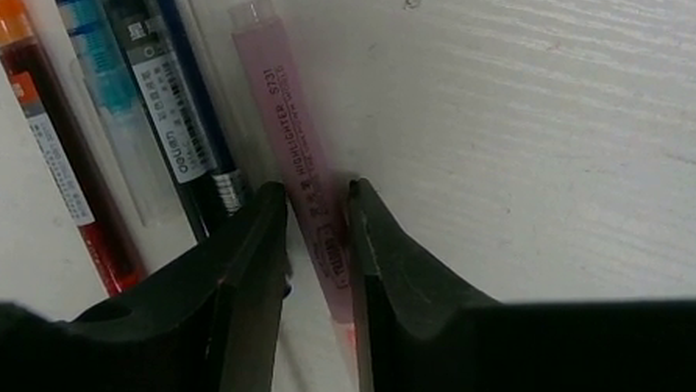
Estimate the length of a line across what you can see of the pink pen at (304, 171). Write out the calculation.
Physical size ≈ 1.1 cm
Endpoints: (283, 179), (327, 163)
Apparent size = √((327 - 283)² + (179 - 163)²) = 47 px
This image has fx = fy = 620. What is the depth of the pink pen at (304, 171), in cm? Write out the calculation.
Depth = focal length · physical size / apparent size = 620 · 1.1 / 47 = 14.5 cm
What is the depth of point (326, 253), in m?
0.152
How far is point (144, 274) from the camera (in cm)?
16.4
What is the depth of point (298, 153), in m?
0.146
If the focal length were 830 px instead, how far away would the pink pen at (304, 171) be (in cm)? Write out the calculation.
Depth = focal length · physical size / apparent size = 830 · 1.1 / 47 = 19.4 cm
